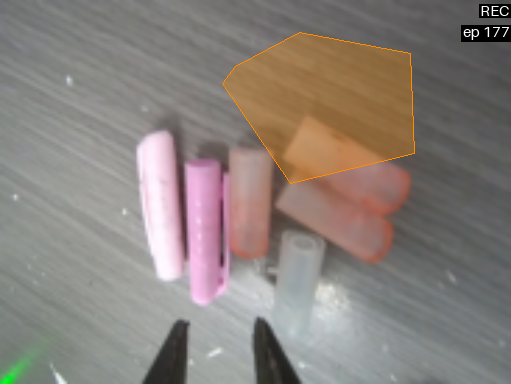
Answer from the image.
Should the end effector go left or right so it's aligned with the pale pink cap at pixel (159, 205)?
Left!
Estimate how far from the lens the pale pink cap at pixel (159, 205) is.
The pale pink cap at pixel (159, 205) sits about 0.101 metres away.
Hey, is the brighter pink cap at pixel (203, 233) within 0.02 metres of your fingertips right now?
No.
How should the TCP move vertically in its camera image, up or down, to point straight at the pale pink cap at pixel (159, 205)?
Up.
